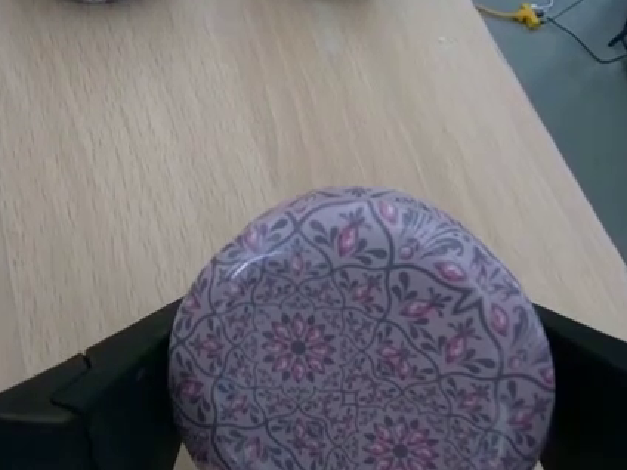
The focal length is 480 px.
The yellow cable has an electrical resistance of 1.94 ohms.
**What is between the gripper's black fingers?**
A round purple object with a floral pattern

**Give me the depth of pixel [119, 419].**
Approximately 6.6 centimeters.

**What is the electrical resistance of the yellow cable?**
1.94 ohms

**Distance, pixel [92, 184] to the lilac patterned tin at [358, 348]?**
About 9.0 centimeters, straight-line.

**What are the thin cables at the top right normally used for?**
Carrying power or data

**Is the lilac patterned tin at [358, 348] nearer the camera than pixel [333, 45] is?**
Yes.

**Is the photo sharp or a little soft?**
A little soft

